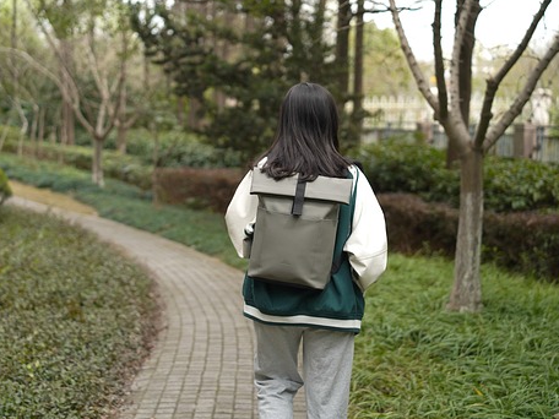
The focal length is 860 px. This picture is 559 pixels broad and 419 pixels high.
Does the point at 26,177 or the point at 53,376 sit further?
the point at 26,177

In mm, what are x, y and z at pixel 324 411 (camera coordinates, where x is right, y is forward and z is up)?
(180, 3487, -812)

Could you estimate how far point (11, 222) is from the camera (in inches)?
538

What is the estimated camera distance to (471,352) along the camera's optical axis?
6059mm

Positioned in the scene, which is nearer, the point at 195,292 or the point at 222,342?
the point at 222,342

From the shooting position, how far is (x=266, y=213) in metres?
3.26

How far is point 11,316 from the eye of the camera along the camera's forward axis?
6885 millimetres

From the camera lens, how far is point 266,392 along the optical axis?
3.53 meters

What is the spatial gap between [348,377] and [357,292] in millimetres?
363

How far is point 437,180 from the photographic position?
1206 centimetres

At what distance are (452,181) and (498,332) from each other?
552 centimetres

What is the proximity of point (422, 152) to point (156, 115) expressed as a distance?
10081 millimetres

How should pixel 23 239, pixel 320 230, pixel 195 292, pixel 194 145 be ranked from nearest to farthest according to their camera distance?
pixel 320 230 → pixel 195 292 → pixel 23 239 → pixel 194 145

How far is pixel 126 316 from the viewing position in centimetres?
746

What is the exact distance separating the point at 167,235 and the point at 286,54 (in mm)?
3961

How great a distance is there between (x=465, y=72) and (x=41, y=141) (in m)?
19.8

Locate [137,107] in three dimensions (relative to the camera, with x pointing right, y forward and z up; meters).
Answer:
(-4.17, 25.14, 3.01)

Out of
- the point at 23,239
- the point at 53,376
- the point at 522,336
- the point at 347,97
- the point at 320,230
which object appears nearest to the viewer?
the point at 320,230

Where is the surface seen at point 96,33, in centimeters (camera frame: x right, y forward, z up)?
(-608, 2822, 584)

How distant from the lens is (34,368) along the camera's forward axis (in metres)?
5.35

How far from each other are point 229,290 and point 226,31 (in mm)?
6655

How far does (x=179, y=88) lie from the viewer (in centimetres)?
1584

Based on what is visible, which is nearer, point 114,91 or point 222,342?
point 222,342
